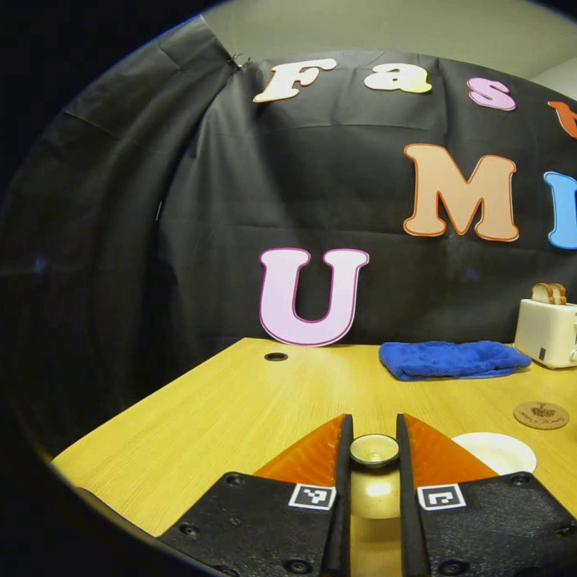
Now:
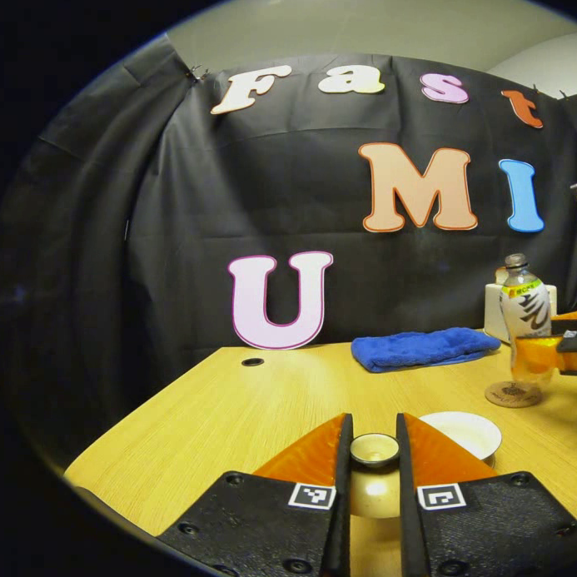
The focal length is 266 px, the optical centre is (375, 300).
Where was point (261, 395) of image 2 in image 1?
[283, 393]
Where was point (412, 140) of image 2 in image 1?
[458, 144]
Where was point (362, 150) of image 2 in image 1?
[408, 150]
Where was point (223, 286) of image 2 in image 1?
[253, 275]
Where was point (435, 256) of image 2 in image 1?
[473, 266]
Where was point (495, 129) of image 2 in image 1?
[541, 139]
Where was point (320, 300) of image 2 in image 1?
[352, 300]
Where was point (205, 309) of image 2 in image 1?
[232, 297]
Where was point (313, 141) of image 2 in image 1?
[358, 136]
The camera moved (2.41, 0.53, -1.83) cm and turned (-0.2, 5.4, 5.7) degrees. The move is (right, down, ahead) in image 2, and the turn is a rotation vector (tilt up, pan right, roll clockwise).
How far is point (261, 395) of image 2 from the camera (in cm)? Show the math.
Match in image 1: (283, 393)
Lens distortion: too large to triangulate
Depth ≈ 40.1 cm
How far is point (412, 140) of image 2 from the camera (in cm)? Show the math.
Match in image 1: (458, 144)
Lens distortion: too large to triangulate
Depth ≈ 72.0 cm
